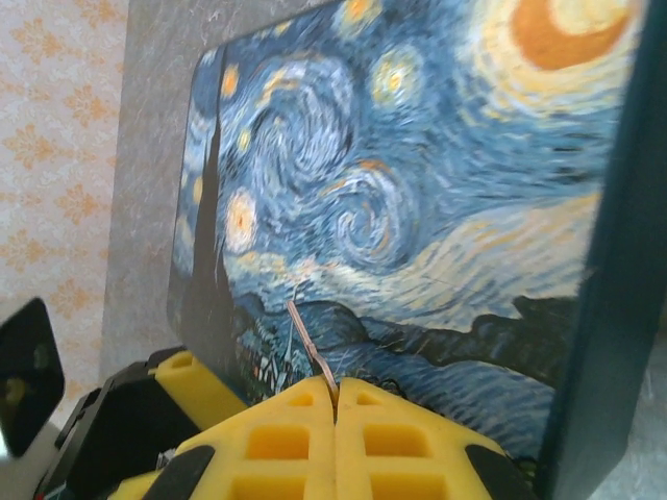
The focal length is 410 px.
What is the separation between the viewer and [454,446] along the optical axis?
6.4cm

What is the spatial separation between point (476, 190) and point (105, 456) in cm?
17.1

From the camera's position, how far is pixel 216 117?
16.0 cm

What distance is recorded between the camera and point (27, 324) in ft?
0.47

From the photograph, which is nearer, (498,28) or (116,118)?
(498,28)

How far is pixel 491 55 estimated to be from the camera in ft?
0.25

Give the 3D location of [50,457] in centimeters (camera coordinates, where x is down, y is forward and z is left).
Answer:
(8.0, 15.2, 10.8)

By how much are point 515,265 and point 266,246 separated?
8.0 cm

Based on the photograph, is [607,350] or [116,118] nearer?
[607,350]

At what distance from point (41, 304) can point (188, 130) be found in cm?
9.1

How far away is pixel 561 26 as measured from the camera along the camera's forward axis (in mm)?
66

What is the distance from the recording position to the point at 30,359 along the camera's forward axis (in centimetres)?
14.4

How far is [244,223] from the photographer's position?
14.1 centimetres

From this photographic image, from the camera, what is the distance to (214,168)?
0.16 meters

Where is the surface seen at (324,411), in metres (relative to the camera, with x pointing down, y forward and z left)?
(0.031, 0.075, 0.002)

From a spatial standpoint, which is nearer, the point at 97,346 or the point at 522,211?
the point at 522,211

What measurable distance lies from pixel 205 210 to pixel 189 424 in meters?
0.10

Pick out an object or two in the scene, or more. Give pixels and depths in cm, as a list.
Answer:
- thin silver key [311,344]: 11.1 cm
